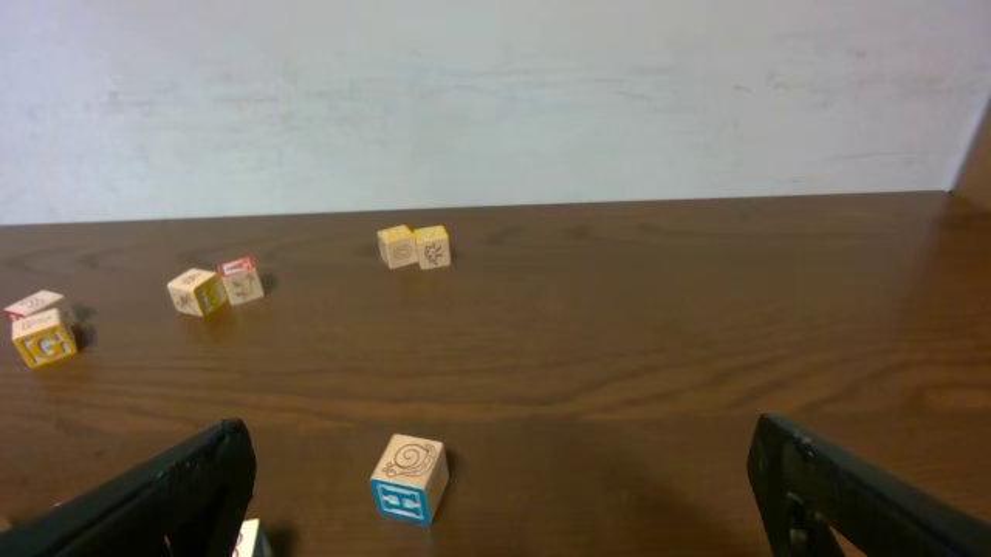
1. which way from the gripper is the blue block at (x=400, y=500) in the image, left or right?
left
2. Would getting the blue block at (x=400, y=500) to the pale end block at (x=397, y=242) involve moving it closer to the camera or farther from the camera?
farther
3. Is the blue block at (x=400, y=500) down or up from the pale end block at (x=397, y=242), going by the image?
down
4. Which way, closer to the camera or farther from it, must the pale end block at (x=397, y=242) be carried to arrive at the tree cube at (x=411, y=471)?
closer
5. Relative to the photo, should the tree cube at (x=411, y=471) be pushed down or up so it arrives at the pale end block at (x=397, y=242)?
up
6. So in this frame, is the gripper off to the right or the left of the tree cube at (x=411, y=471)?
right
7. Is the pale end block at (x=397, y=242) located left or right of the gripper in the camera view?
left
